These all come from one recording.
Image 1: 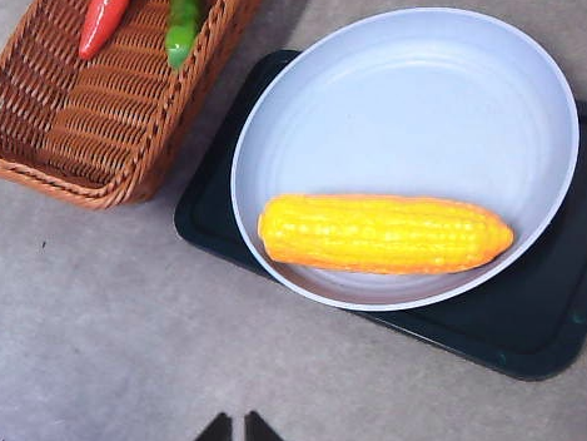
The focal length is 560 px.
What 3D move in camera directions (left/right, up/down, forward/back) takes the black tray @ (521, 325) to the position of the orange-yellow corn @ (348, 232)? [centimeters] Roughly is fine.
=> left: 9, then up: 5, then forward: 1
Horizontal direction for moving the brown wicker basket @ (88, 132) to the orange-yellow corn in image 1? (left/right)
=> right
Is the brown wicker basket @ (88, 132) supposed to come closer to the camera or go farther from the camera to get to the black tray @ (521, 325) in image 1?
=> closer
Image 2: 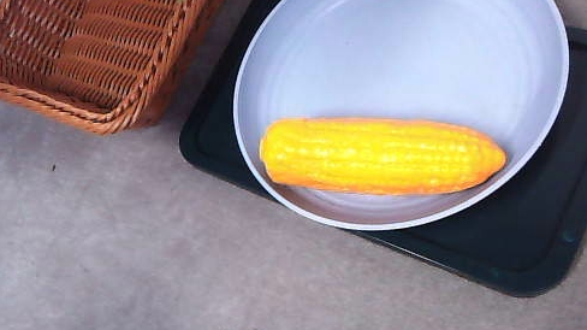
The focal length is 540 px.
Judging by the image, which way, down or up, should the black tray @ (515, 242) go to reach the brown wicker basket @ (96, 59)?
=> up
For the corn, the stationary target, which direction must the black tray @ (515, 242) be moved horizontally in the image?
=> left
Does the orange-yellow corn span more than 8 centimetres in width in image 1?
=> Nope
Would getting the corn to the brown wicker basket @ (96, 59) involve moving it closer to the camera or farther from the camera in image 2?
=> farther
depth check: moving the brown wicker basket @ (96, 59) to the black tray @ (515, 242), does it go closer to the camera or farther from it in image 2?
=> closer
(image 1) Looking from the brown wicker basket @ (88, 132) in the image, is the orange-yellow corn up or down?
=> down
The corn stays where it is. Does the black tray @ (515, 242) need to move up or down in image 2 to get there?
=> up
